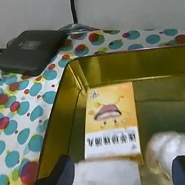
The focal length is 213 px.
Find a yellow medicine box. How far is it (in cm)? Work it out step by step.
Pixel: (112, 122)
Endpoints: (85, 121), (137, 121)
Size in the image = 137 - 85 = 52 px
True size ≈ 5.2 cm
Depth = focal length * true size / size in the image = 213 * 5.2 / 52 = 21.3 cm
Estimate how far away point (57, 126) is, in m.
0.207
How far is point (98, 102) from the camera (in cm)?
22.2
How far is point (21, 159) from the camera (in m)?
0.231
